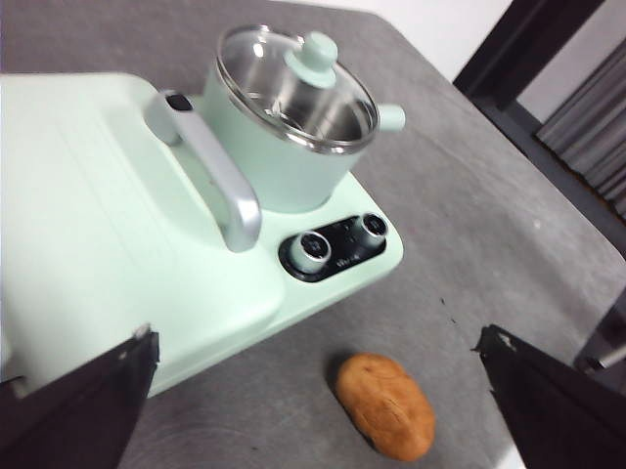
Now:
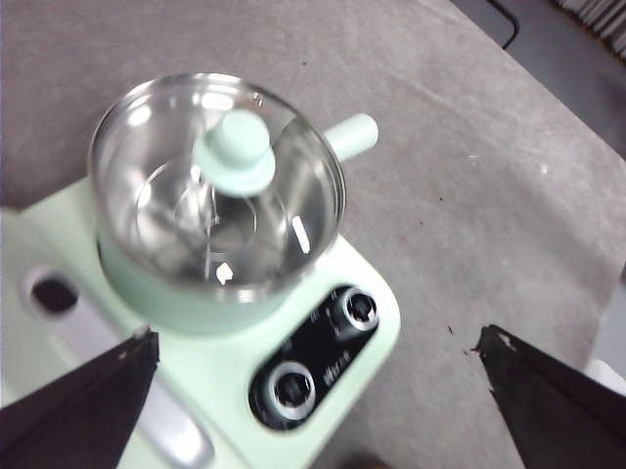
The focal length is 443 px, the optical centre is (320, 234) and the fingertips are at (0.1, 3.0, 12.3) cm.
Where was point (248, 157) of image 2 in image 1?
[321, 60]
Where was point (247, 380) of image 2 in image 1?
[279, 241]
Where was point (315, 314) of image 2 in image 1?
[336, 224]
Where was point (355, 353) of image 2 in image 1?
[364, 258]
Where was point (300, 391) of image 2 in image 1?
[320, 251]
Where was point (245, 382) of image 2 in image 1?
[277, 242]
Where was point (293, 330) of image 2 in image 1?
[319, 227]
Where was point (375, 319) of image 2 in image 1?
[383, 237]
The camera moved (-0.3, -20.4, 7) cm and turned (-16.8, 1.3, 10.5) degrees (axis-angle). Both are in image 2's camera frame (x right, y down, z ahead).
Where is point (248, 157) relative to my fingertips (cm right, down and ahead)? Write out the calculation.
Same point in image 1: (321, 60)
Lens distortion: small
Corrected for the turn = (321, 60) rotated by (16.8, -1.3, -10.5) degrees = (259, -110)
Disparity in y = -110 - 157 = -267 px
Pixels from centre = -110 - 234 = -344 px
Depth = (focal length * move down - pixels from centre * move ahead) / disparity = (443 * (-20.4) - (-344) * 7) / (-267) = (-9037.2 - (-2408)) / (-267) = -6629.2 / (-267) = 24.8 cm
Right of the camera = (x - centre x) * depth / focal length = (248 - 320) * 24.8 / 443 = -4.0 cm
Down from the camera = (y - centre y) * depth / focal length = (157 - 234) * 24.8 / 443 = -4.3 cm
Offset = (right, down, depth) - fingertips = (-4.0, -4.3, 24.8) - (0.1, 3.0, 12.3) = (-4.1, -7.3, 12.5) cm
Is that point where the fingertips would close? no
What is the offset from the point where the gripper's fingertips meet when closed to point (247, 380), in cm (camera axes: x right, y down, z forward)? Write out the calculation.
Same point in image 1: (279, 241)
Lens distortion: small
Corrected for the turn = (279, 241) rotated by (16.8, -1.3, -10.5) degrees = (257, 117)
Disparity in y = 117 - 380 = -263 px
Pixels from centre = 117 - 234 = -117 px
Depth = (focal length * move down - pixels from centre * move ahead) / disparity = (443 * (-20.4) - (-117) * 7) / (-263) = (-9037.2 - (-819)) / (-263) = -8218.2 / (-263) = 31.2 cm
Right of the camera = (x - centre x) * depth / focal length = (247 - 320) * 31.2 / 443 = -5.1 cm
Down from the camera = (y - centre y) * depth / focal length = (380 - 234) * 31.2 / 443 = 10.3 cm
Offset = (right, down, depth) - fingertips = (-5.1, 10.3, 31.2) - (0.1, 3.0, 12.3) = (-5.2, 7.3, 18.9) cm
Is that point where the fingertips would close? no
